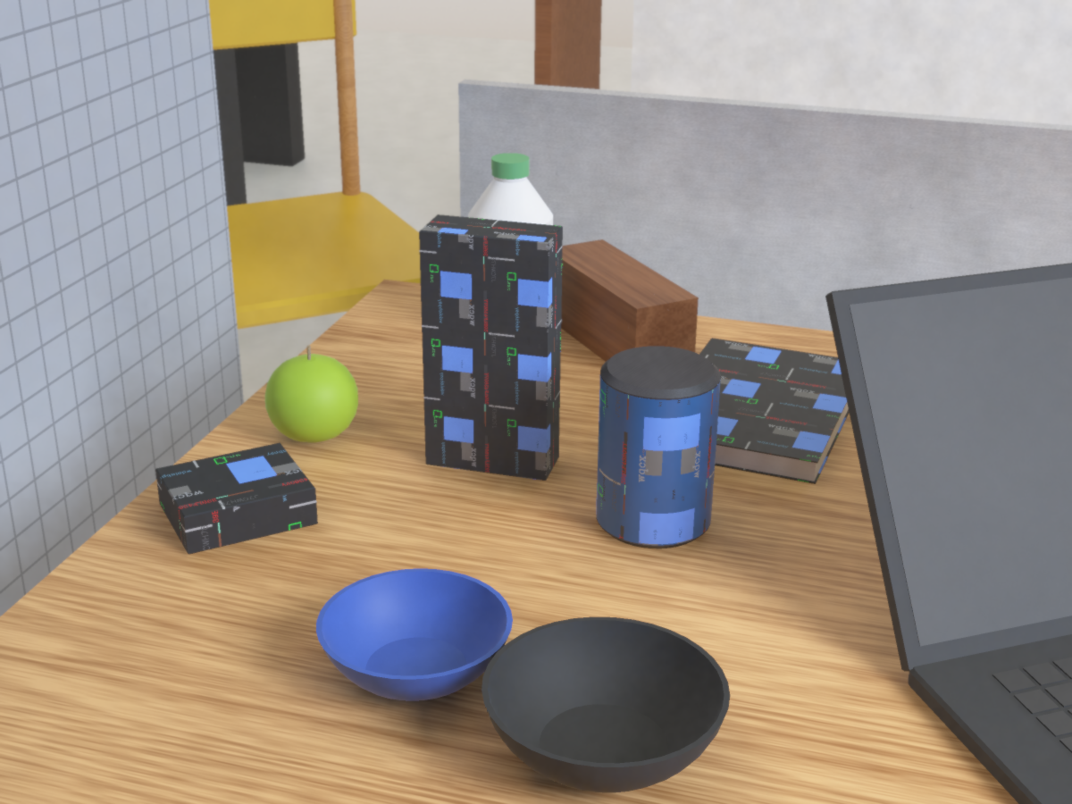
the book at [776, 409] / the can at [657, 446] distance	8.2 inches
point [987, 392] distance from lens	32.0 inches
the can at [657, 446] z distance from camera	34.2 inches
the box at [236, 498] observed depth	35.5 inches
greater camera distance (point [980, 346], the book at [776, 409])	The book at [776, 409]
point [417, 699] camera range	29.4 inches
